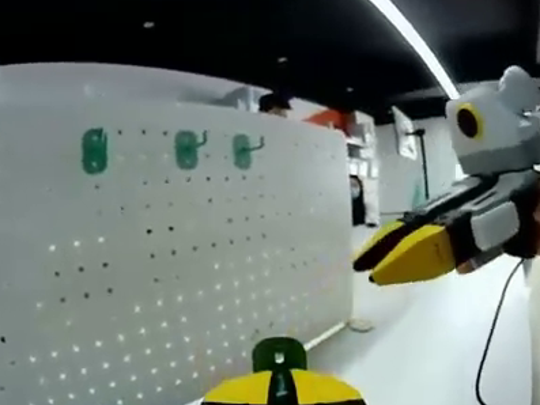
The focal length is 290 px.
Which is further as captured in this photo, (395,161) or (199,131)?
(395,161)

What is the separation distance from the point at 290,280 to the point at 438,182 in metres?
5.370

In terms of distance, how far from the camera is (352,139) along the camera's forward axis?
4380mm

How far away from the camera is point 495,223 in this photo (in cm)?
13.0

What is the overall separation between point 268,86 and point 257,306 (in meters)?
3.704

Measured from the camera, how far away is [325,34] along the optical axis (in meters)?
2.734

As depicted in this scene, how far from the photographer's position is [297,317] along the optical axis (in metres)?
0.422

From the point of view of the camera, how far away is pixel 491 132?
0.498 ft

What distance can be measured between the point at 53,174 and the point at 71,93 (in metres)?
2.756

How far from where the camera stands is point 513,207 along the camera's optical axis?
12.5 cm

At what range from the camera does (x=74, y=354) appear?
0.682 feet

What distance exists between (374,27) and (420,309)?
3.136 metres

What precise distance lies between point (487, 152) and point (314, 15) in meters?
2.907

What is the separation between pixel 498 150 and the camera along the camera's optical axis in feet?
0.497

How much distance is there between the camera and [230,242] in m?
0.349

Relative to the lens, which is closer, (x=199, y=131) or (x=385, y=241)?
(x=385, y=241)

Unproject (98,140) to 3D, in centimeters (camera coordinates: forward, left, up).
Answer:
(24.4, 16.7, 6.5)

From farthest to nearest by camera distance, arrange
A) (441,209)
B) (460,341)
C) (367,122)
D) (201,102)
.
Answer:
(367,122) → (201,102) → (460,341) → (441,209)

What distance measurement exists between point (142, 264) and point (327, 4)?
2874 mm

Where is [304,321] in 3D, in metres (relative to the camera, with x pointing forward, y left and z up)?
(0.431, -0.054, -0.189)

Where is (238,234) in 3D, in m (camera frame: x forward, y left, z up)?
(0.354, 0.039, -0.039)

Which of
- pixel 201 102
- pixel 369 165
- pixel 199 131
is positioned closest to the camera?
pixel 199 131

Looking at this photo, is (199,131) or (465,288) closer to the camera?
(199,131)
